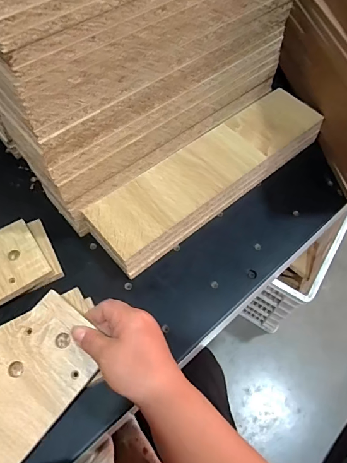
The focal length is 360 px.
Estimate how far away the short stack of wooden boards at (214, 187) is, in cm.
51.4
